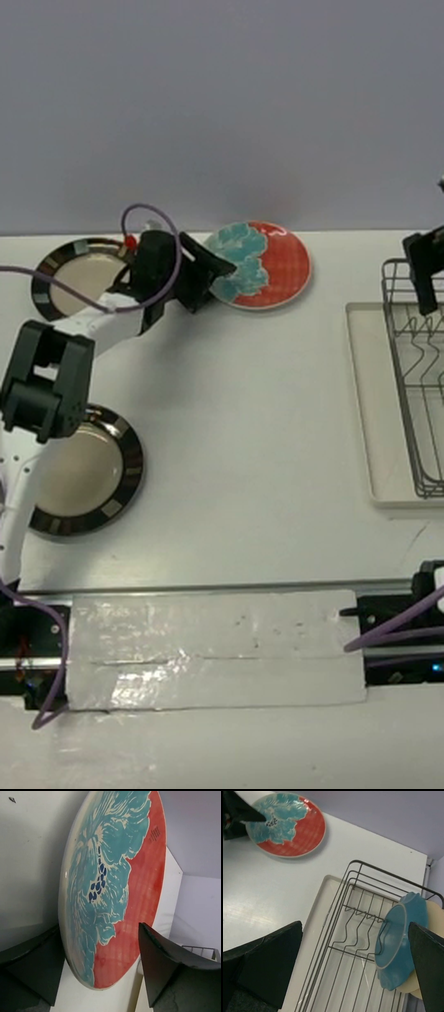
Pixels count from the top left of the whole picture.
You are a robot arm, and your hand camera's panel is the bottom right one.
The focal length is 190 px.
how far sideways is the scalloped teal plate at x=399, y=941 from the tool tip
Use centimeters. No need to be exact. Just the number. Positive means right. +8
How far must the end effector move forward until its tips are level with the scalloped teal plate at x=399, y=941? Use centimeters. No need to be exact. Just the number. 8
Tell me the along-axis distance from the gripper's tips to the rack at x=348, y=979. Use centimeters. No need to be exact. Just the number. 6
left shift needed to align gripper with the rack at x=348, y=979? yes
